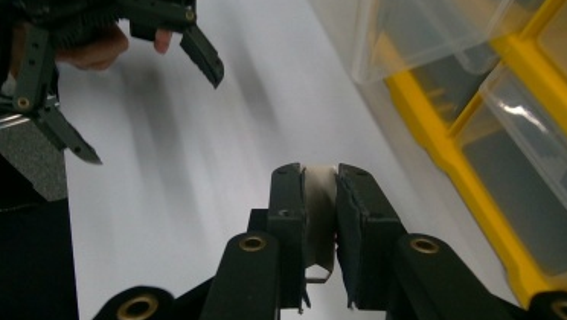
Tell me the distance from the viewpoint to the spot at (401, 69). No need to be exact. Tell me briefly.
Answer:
Roughly 16 cm.
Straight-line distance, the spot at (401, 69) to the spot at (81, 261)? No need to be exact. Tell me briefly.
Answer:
Estimated: 26 cm.
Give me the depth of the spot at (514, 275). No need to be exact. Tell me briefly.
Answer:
Around 21 cm.
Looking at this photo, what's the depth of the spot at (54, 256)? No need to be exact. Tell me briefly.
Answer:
About 31 cm.
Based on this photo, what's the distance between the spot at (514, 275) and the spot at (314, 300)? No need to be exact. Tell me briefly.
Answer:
About 13 cm apart.
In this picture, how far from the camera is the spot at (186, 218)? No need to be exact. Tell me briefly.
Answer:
Roughly 26 cm.
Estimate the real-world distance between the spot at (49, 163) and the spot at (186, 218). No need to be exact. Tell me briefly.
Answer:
Somewhere around 100 cm.
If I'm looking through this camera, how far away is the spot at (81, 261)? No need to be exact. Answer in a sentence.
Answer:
That's 25 cm.
